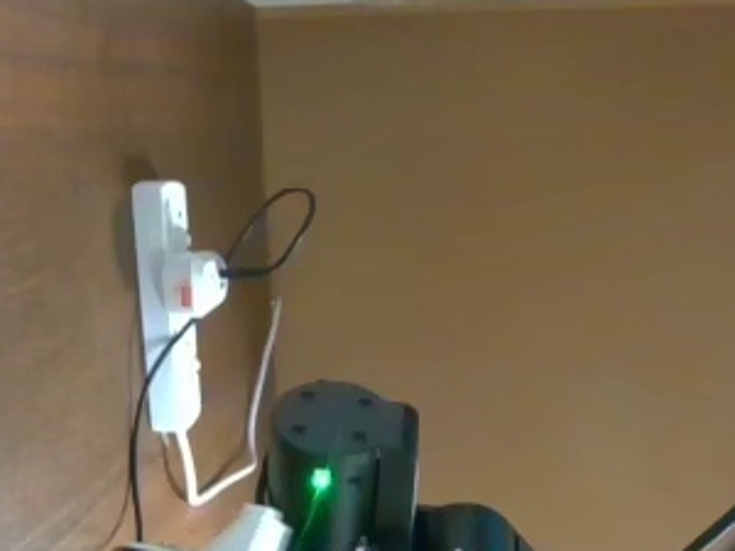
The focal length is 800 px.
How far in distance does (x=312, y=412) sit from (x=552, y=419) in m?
0.71

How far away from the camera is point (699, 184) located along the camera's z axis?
938 mm

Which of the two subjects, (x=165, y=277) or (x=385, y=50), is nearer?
(x=165, y=277)

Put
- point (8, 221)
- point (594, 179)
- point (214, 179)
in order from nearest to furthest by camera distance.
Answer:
1. point (8, 221)
2. point (214, 179)
3. point (594, 179)

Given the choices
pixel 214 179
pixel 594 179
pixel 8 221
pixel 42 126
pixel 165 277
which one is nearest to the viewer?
pixel 8 221

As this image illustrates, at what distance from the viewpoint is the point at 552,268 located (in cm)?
98.4

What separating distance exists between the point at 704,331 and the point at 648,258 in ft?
0.38

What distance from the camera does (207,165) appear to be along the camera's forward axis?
2.676ft

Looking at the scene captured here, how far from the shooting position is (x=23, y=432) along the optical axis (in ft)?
1.58

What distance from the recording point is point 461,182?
991 mm

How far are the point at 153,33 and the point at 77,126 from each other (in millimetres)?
168

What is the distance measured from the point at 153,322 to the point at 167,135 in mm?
170

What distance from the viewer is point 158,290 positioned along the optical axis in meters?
0.64

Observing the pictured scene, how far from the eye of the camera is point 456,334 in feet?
3.35

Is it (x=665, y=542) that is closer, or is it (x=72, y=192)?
(x=72, y=192)

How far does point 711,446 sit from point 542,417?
0.22 meters

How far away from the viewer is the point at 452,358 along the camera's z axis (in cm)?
102.9

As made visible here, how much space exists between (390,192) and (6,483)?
25.14 inches

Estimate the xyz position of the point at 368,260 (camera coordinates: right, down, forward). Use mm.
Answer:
(3, -18, 1033)

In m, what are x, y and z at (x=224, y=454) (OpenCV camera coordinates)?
(-0.152, 0.193, 0.858)

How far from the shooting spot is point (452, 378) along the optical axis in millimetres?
1033

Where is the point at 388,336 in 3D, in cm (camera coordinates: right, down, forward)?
(2.9, 8.1, 104.2)

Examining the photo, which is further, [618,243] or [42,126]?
[618,243]
